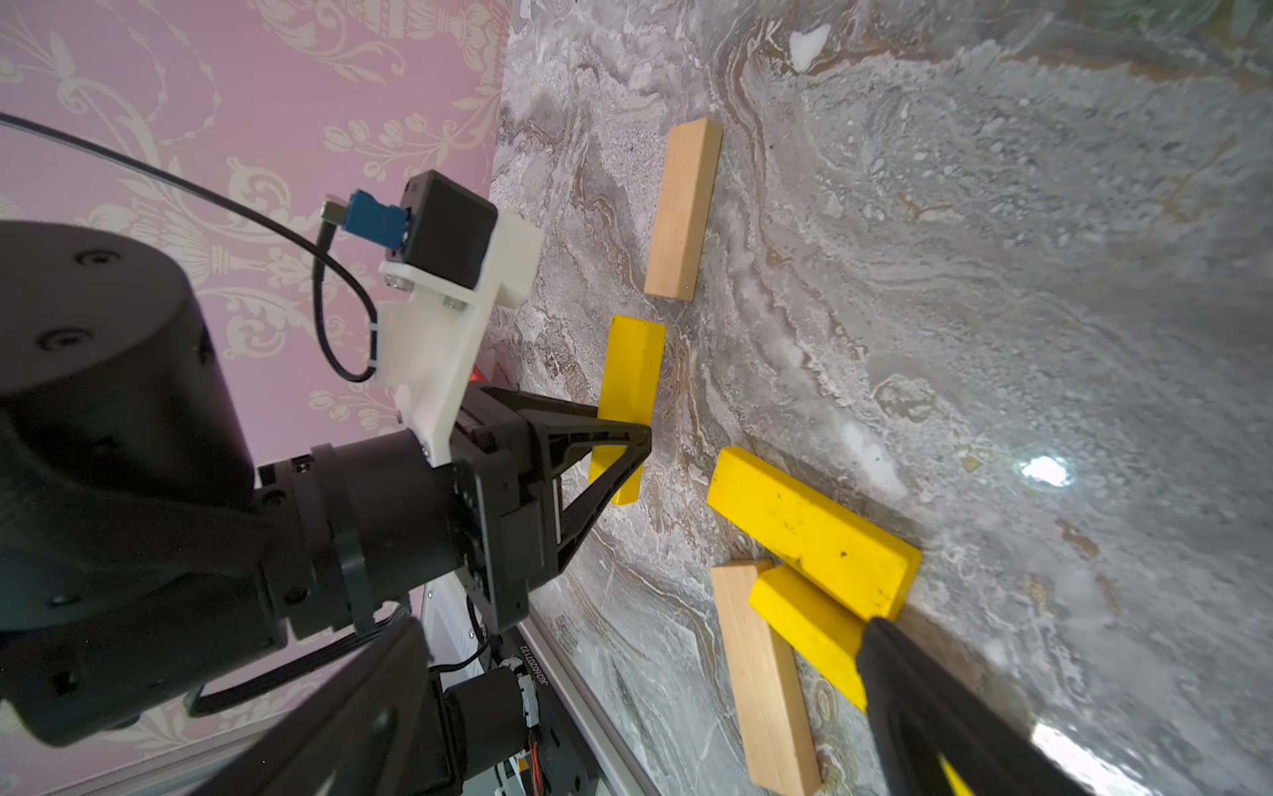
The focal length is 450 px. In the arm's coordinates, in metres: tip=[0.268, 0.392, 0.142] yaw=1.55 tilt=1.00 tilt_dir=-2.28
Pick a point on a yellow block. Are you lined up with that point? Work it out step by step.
Yellow block: pixel (842, 551)
Going straight down, the gripper lands at: (871, 558)
Error right in the picture ≈ -0.011 m
Error up in the picture ≈ 0.000 m
Picture right, in the arm's axes = (cos(yaw), sin(yaw)) = (cos(1.55), sin(1.55)) = (0.021, 1.000)
Picture up, in the arm's axes = (-sin(yaw), cos(yaw)) = (-1.000, 0.021)
Move = error right * picture right + error up * picture up = -0.011 * (0.021, 1.000) + 0.000 * (-1.000, 0.021) = (0.000, -0.011) m
Goal = tip + move = (0.268, 0.392) + (0.000, -0.011) = (0.268, 0.381) m
Length of the move = sqrt(0.000^2 + (-0.011)^2) = 0.011 m
Lined up (within 0.02 m)? 0.011 < 0.02, so yes
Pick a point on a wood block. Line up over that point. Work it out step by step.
Wood block: pixel (811, 620)
Going straight down, the gripper lands at: (871, 558)
Error right in the picture ≈ -0.018 m
Error up in the picture ≈ -0.023 m
Picture right, in the arm's axes = (cos(yaw), sin(yaw)) = (cos(1.55), sin(1.55)) = (0.021, 1.000)
Picture up, in the arm's axes = (-sin(yaw), cos(yaw)) = (-1.000, 0.021)
Move = error right * picture right + error up * picture up = -0.018 * (0.021, 1.000) + (-0.023) * (-1.000, 0.021) = (0.023, -0.018) m
Goal = tip + move = (0.268, 0.392) + (0.023, -0.018) = (0.291, 0.374) m
Length of the move = sqrt(0.023^2 + (-0.018)^2) = 0.029 m
Lined up before moving (within 0.02 m)? 0.029 >= 0.02, so no
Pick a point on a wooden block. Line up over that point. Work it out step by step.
Wooden block: pixel (691, 158)
Going straight down, the gripper lands at: (871, 558)
Error right in the picture ≈ -0.082 m
Error up in the picture ≈ 0.182 m
Picture right, in the arm's axes = (cos(yaw), sin(yaw)) = (cos(1.55), sin(1.55)) = (0.021, 1.000)
Picture up, in the arm's axes = (-sin(yaw), cos(yaw)) = (-1.000, 0.021)
Move = error right * picture right + error up * picture up = -0.082 * (0.021, 1.000) + 0.182 * (-1.000, 0.021) = (-0.184, -0.078) m
Goal = tip + move = (0.268, 0.392) + (-0.184, -0.078) = (0.084, 0.314) m
Length of the move = sqrt((-0.184)^2 + (-0.078)^2) = 0.200 m
Lined up before moving (within 0.02 m)? 0.200 >= 0.02, so no
